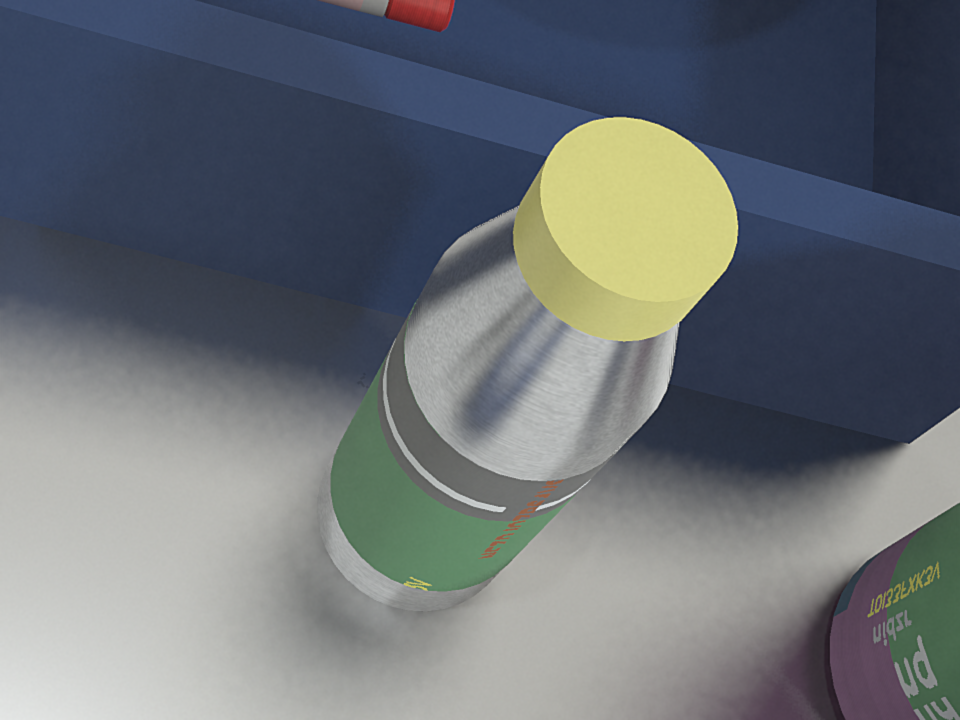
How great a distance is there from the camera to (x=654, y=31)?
414mm

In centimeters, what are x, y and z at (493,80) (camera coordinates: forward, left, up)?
(39.3, -0.3, 6.9)

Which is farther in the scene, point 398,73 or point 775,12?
point 775,12

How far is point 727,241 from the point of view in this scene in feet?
0.750

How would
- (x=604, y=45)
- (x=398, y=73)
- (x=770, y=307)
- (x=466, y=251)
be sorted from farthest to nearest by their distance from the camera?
(x=604, y=45) > (x=770, y=307) > (x=398, y=73) > (x=466, y=251)

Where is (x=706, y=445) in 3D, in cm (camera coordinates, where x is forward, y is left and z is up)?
(37.0, -5.3, -2.0)

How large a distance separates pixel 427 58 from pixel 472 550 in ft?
0.472

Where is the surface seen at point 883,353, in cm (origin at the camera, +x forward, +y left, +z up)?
(34.8, -8.8, 0.1)

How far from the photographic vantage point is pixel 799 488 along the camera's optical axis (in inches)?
14.66

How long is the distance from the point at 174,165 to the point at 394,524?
0.280 ft

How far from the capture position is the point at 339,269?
34.7 cm

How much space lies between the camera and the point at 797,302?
1.096 ft

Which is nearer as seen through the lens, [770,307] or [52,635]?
[52,635]

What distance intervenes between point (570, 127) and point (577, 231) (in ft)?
0.280

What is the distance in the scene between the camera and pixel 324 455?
343 mm

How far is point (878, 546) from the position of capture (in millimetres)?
372

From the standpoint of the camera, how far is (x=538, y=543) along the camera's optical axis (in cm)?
34.8

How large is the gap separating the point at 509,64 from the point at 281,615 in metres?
0.152

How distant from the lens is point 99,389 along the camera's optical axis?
0.335m

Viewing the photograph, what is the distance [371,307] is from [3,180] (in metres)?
0.084

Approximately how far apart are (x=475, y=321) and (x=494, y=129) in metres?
0.065

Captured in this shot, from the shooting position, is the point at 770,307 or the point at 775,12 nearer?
the point at 770,307

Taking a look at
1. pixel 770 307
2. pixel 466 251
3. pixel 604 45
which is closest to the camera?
pixel 466 251
